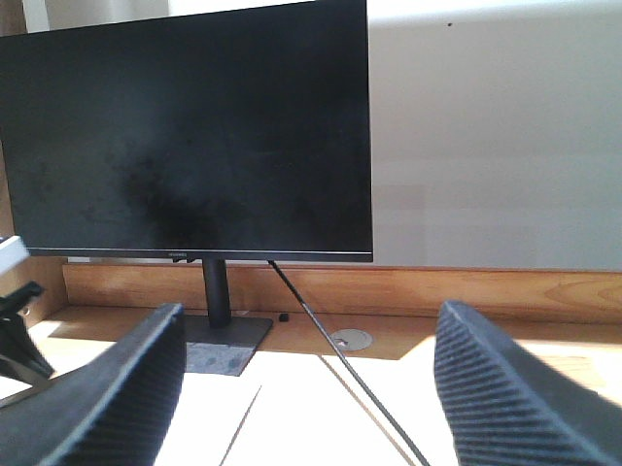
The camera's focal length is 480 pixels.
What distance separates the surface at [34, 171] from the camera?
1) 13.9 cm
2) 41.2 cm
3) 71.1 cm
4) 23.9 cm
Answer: 3) 71.1 cm
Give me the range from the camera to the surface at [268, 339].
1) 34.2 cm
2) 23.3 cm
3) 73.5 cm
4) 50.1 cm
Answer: 3) 73.5 cm
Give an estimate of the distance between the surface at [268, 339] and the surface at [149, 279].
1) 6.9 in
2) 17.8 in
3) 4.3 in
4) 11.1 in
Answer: 4) 11.1 in
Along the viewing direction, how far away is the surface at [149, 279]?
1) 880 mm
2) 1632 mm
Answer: 1) 880 mm
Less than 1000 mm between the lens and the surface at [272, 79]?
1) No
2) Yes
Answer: 2) Yes
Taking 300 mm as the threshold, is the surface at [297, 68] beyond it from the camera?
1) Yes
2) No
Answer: 1) Yes
